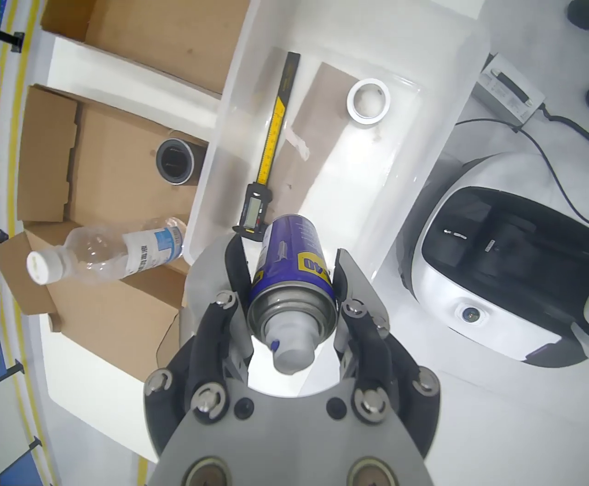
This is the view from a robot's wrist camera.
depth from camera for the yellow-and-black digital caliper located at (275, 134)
Approx. 27.5 cm
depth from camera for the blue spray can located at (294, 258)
Approx. 12.0 cm
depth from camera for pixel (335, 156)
Approx. 27.9 cm
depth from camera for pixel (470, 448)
Approx. 110.3 cm
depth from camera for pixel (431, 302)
Approx. 71.0 cm
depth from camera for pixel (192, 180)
Approx. 25.3 cm
